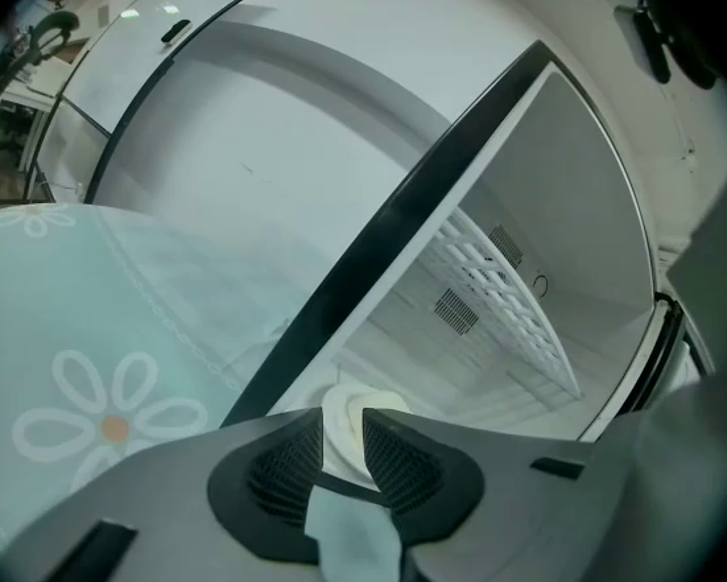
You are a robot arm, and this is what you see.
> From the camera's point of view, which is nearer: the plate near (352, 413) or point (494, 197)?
The plate near (352, 413).
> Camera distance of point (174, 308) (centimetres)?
20.2 centimetres.
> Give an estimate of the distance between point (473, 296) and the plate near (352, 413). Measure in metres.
0.263 metres.
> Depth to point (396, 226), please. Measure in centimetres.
9.5 centimetres.
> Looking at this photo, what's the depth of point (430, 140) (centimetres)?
62.3 centimetres.
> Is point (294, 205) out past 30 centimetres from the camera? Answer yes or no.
Yes.
